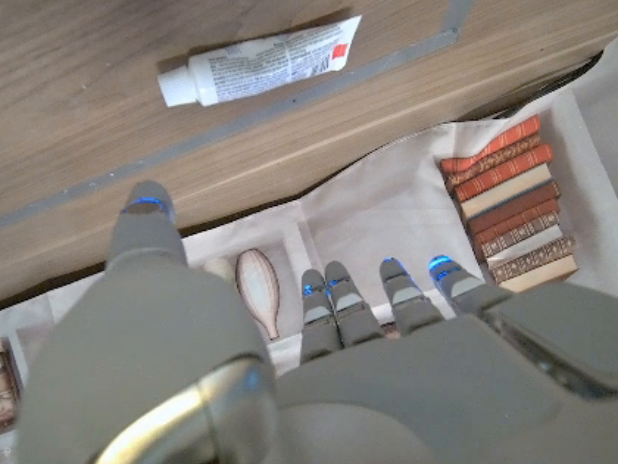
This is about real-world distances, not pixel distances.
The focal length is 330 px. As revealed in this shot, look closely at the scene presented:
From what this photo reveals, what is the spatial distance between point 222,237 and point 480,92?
14.20 inches

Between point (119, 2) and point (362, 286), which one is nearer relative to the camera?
point (119, 2)

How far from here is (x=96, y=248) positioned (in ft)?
1.405

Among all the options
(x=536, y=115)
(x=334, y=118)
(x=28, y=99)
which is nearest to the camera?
(x=28, y=99)

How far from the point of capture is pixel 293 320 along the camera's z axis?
0.469 meters

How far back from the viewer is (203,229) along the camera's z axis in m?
0.480

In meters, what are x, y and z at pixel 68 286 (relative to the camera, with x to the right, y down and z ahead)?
(-0.375, 0.078, 0.476)

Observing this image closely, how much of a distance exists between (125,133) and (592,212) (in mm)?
540

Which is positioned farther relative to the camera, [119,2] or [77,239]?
[77,239]

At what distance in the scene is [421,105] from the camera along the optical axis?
369mm

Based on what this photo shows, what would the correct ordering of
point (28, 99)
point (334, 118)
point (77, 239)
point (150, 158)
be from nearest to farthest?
point (28, 99), point (150, 158), point (334, 118), point (77, 239)

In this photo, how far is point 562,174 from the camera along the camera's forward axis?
1.500 ft

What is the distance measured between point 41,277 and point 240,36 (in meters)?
0.490

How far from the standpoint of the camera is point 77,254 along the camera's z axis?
424mm

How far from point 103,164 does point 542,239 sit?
0.508 meters

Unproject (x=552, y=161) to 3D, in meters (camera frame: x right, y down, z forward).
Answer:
(0.316, -0.083, 0.459)

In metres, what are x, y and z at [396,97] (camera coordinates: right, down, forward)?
(0.083, -0.118, 0.332)

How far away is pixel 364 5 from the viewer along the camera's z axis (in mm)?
206

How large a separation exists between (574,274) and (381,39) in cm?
40.5

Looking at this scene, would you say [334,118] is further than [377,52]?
Yes

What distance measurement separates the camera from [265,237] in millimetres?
485

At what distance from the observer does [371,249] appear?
46.0 centimetres

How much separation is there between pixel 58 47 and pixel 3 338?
1.835 feet
